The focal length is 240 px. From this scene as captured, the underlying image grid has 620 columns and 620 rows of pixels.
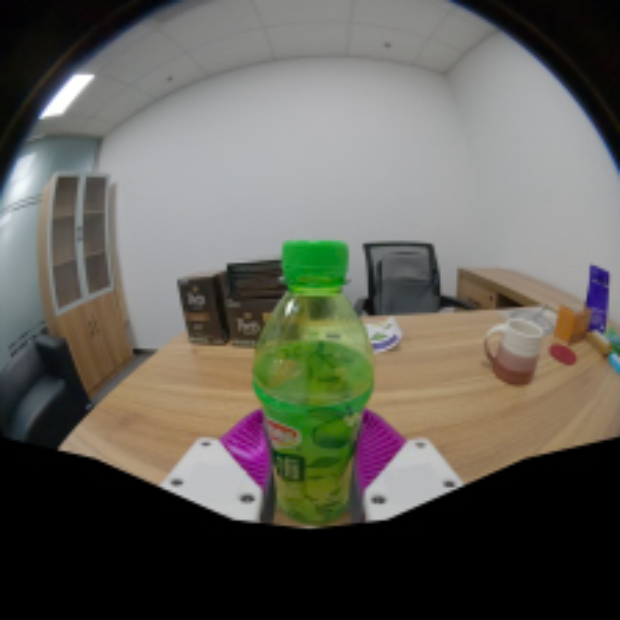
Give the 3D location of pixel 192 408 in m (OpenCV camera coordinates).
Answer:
(-0.165, 0.138, 0.285)

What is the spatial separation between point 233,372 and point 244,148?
1.68 metres

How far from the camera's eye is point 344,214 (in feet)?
4.96

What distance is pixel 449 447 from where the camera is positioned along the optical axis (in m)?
0.19

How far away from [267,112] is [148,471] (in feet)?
6.59

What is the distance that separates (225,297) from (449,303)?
1112mm

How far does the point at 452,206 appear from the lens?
1404mm

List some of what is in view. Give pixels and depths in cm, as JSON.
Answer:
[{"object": "bottle", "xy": [311, 388], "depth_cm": 8.2}, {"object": "wooden table", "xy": [167, 416], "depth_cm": 26.1}, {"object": "green cap", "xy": [314, 267], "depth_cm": 8.6}, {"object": "mug", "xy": [516, 344], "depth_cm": 24.2}]

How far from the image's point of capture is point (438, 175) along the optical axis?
135.3cm

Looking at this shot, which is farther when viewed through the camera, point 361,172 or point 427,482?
point 361,172

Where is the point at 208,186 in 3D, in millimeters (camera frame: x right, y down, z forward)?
(-764, -907, 1519)

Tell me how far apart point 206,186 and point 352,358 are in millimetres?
1889

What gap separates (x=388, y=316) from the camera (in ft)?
1.88

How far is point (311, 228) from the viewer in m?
1.56

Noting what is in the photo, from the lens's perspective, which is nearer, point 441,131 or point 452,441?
point 452,441

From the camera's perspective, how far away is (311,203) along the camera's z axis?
151.0 cm

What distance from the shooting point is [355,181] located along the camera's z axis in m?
1.44

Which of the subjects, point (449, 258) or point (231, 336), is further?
point (449, 258)
